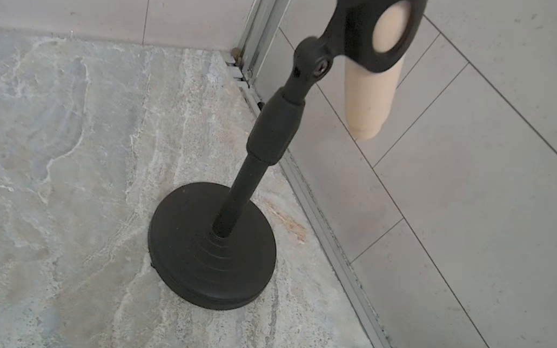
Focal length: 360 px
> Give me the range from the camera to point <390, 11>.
192 millimetres
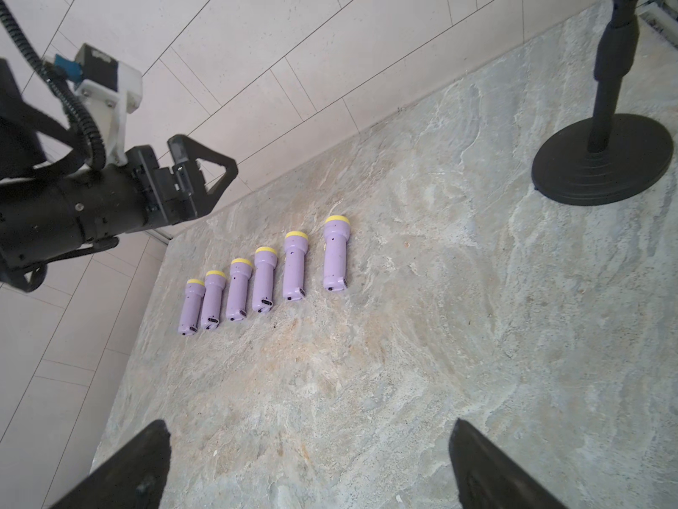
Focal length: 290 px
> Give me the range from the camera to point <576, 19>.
505 millimetres
